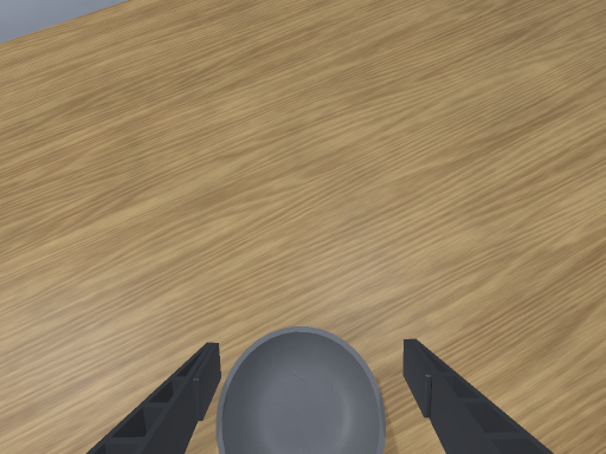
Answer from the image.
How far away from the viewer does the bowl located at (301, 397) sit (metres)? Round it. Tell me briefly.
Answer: 0.16 meters.
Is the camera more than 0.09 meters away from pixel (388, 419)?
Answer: Yes
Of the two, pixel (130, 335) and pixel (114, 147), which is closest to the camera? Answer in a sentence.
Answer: It's pixel (130, 335).
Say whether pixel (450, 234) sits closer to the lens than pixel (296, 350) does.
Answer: No
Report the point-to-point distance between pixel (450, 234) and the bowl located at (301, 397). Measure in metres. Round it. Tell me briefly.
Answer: About 0.14 meters, straight-line.
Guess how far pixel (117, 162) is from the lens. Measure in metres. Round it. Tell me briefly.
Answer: About 0.25 meters.
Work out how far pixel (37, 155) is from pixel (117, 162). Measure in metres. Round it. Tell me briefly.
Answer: Best guess: 0.08 meters.
